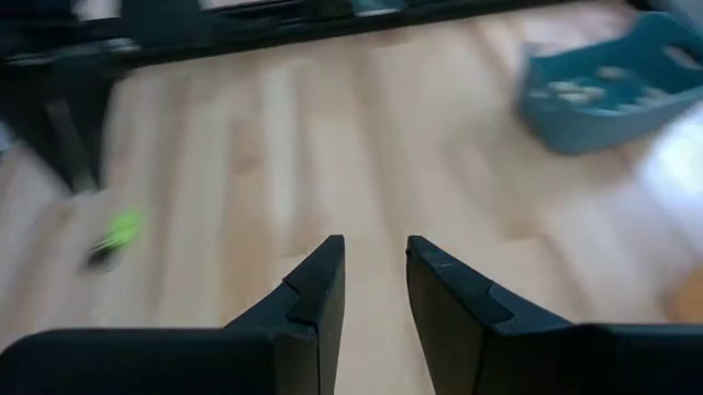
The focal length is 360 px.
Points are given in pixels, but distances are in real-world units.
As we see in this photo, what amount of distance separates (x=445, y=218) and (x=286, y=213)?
0.132 metres

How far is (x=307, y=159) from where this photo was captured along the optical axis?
33.3 cm

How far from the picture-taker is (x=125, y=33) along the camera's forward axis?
0.193 metres

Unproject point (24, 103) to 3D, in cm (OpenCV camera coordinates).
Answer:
(-17.6, -5.0, 19.1)

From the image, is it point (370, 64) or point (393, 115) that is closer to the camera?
point (393, 115)

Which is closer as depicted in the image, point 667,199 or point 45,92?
point 45,92

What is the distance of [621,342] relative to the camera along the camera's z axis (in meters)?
0.036

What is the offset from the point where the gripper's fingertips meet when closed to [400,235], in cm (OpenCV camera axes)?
(3.0, 1.3, 17.4)

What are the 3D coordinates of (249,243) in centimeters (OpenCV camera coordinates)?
(-8.0, 3.8, 28.8)

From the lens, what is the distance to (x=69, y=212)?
1.035 ft

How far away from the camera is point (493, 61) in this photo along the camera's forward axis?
0.392 meters

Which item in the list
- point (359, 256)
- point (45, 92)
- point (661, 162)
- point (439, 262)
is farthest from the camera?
point (661, 162)

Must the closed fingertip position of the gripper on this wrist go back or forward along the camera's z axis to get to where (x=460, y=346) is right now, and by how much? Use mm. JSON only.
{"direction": "back", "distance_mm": 39}

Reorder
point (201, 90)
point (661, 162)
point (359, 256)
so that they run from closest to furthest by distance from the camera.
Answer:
point (359, 256) → point (661, 162) → point (201, 90)

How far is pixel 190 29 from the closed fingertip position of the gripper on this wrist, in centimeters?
17.9

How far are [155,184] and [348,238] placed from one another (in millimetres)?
188

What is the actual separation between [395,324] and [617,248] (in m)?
0.178

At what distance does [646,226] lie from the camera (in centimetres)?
27.4

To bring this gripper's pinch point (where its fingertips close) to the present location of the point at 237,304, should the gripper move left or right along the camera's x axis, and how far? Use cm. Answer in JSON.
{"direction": "left", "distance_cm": 9.2}

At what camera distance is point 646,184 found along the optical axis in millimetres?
294

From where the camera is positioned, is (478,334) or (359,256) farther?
(359,256)

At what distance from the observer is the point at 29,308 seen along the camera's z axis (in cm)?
26.8

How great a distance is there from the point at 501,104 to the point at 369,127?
13.5 cm

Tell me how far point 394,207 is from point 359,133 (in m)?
0.090

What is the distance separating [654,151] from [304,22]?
38.0cm

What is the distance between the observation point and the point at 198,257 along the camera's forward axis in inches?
11.18

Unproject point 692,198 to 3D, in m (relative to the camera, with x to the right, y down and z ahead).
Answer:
(0.277, 0.002, 0.285)
